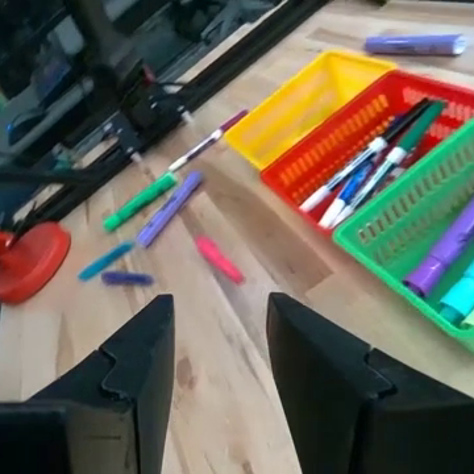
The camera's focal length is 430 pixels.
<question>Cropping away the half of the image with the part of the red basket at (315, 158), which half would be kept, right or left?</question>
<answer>left</answer>
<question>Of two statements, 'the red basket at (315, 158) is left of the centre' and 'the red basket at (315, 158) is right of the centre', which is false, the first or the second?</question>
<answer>the first</answer>
